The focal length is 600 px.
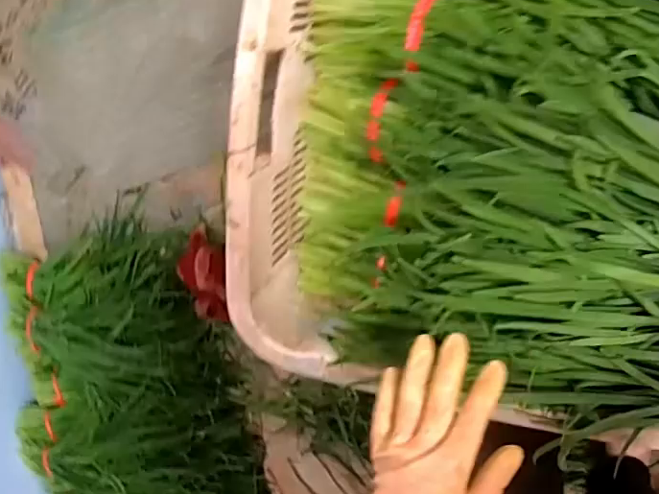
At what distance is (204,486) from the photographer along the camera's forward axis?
1038mm

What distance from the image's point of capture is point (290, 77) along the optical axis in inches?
20.72

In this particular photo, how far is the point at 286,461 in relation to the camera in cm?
107.6

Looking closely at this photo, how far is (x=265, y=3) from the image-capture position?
1.442ft

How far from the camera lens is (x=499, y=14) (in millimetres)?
432

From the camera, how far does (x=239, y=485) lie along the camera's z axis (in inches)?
41.52

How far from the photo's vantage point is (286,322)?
22.84 inches
